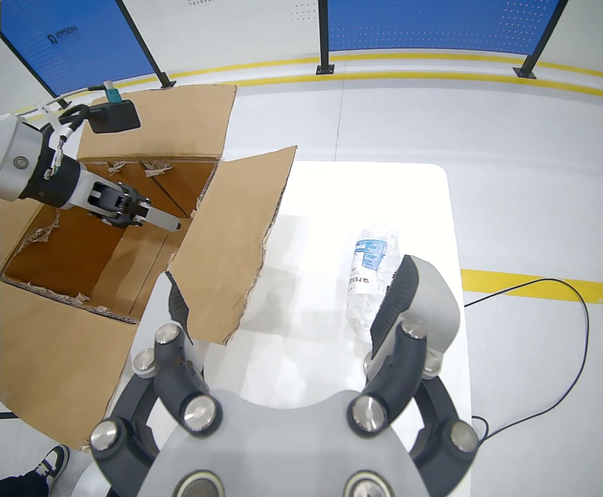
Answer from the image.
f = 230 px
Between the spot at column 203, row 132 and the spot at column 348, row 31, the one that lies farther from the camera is the spot at column 348, row 31.
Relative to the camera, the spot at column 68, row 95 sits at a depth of 214 centimetres.
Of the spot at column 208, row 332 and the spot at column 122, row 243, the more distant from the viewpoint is the spot at column 122, row 243.
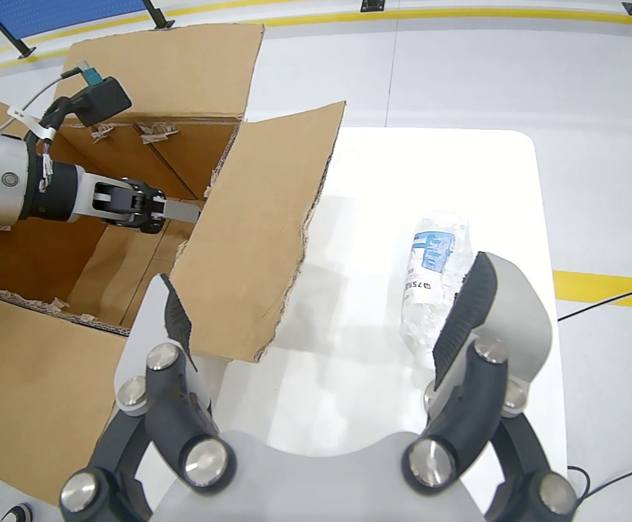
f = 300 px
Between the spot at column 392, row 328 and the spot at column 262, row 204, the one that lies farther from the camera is the spot at column 392, row 328.
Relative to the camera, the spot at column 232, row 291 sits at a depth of 24 centimetres.
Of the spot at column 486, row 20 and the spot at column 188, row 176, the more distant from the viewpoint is the spot at column 486, row 20.
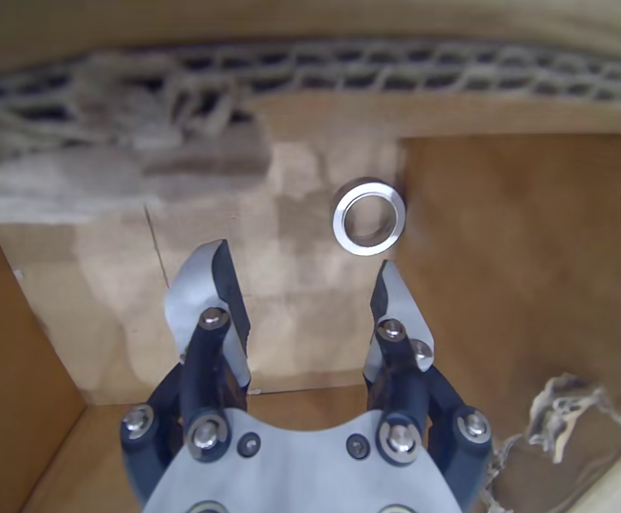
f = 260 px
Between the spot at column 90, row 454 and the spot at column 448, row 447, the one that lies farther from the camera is the spot at column 90, row 454.
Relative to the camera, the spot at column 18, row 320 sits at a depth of 18 centimetres.
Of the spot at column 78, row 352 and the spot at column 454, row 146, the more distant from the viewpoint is the spot at column 78, row 352.
